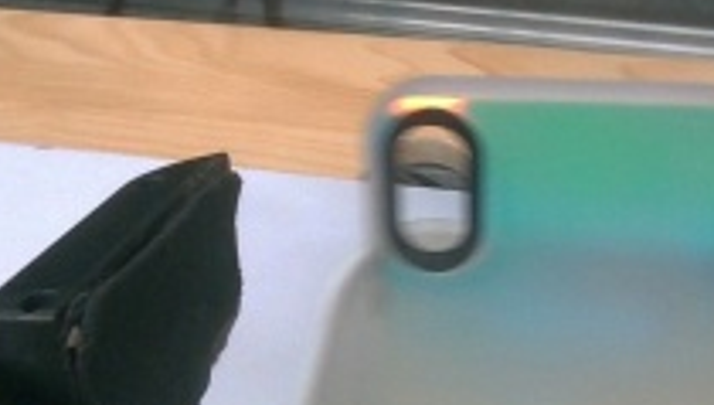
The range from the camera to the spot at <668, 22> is 1172mm.
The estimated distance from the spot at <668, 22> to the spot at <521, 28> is 248mm.
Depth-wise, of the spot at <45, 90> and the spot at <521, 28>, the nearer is the spot at <45, 90>.
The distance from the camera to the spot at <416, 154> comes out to 140mm.
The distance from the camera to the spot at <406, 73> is 342mm.
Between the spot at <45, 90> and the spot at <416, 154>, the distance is 284mm.
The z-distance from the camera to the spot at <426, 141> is 137mm.
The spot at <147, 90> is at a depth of 362mm.
